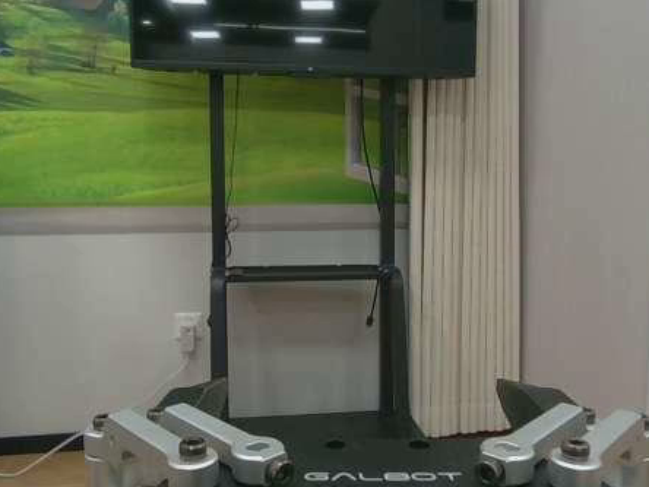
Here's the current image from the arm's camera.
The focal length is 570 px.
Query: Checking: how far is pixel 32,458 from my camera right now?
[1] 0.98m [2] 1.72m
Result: 2
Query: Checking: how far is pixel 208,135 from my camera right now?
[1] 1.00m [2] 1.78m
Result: 2
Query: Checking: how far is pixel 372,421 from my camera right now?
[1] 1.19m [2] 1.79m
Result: 2
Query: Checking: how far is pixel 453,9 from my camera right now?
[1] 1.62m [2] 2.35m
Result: 1
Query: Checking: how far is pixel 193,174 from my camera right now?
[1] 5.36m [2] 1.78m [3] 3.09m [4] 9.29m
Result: 2
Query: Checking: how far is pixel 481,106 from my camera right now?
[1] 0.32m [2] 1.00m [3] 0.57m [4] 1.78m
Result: 4
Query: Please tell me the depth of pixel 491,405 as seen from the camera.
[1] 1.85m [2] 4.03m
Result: 1
